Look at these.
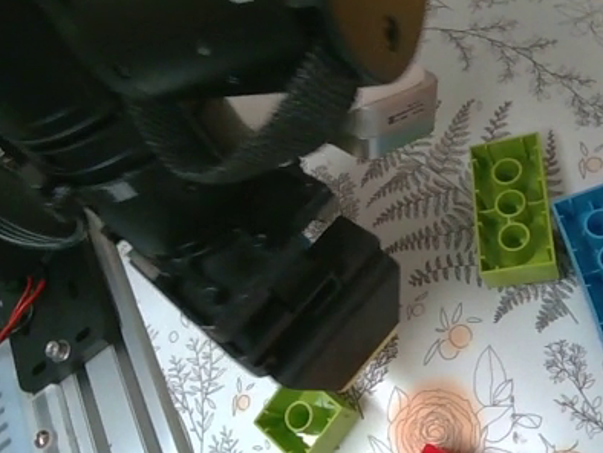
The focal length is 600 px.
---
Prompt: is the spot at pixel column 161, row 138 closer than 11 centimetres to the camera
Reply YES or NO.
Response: NO

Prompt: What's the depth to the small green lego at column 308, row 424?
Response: 25.2 centimetres

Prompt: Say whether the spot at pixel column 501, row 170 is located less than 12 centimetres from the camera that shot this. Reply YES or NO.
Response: NO

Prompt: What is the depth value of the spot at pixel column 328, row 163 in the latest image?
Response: 33.7 centimetres

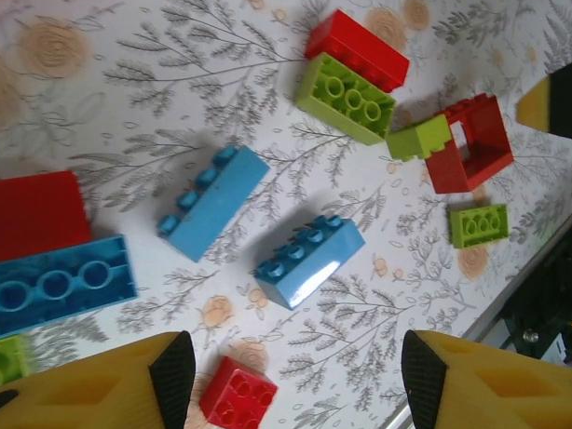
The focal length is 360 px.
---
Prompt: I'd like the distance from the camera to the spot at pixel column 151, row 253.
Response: 19.9 centimetres

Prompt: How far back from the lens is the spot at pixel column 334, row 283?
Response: 25.2 centimetres

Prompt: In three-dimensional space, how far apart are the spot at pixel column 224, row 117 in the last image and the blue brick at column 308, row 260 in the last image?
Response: 9.8 centimetres

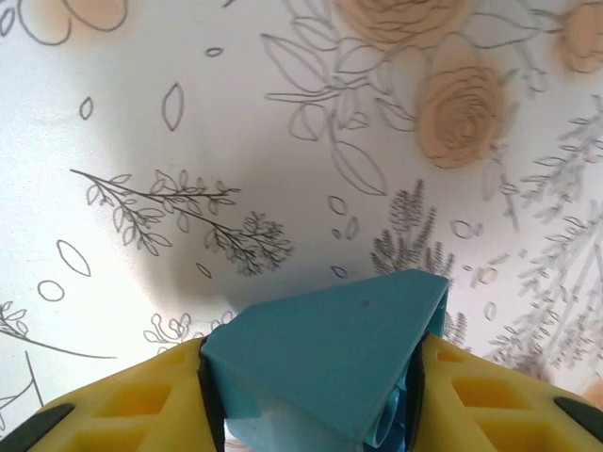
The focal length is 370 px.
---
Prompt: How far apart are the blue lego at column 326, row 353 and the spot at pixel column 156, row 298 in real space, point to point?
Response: 5.3 centimetres

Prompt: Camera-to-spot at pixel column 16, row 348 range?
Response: 9.7 centimetres

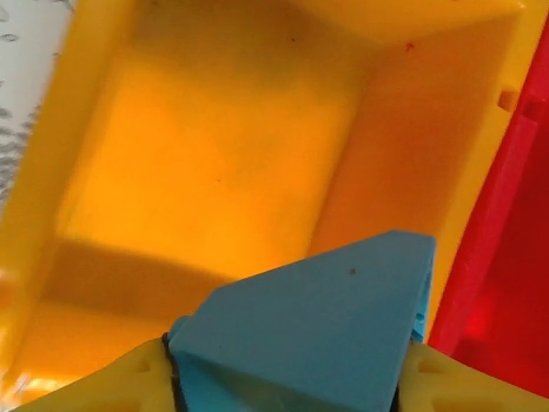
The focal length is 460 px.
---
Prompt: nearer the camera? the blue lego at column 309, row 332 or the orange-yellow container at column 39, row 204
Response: the blue lego

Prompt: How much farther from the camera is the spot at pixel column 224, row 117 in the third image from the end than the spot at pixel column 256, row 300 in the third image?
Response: 11.0 centimetres

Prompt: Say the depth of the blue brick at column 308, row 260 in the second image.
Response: 20.7 centimetres

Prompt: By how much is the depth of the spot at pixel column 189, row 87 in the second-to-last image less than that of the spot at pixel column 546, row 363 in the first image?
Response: 15.6 centimetres

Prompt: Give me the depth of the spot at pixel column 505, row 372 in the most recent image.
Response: 23.8 centimetres

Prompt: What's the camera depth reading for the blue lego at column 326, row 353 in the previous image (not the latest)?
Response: 7.3 centimetres

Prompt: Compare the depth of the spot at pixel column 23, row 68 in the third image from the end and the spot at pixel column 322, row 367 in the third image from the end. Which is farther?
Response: the spot at pixel column 322, row 367 in the third image from the end

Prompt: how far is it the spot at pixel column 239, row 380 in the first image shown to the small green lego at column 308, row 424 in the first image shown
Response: 6.4 centimetres

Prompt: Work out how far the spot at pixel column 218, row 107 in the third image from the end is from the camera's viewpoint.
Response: 21.6 centimetres

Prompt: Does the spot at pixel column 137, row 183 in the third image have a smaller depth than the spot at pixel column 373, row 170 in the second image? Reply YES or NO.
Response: YES

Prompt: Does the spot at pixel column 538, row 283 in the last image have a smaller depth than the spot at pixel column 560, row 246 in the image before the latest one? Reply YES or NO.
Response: NO

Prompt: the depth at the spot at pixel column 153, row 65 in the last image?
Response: 17.1 centimetres

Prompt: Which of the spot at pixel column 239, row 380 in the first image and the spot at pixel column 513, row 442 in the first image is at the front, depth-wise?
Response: the spot at pixel column 513, row 442 in the first image

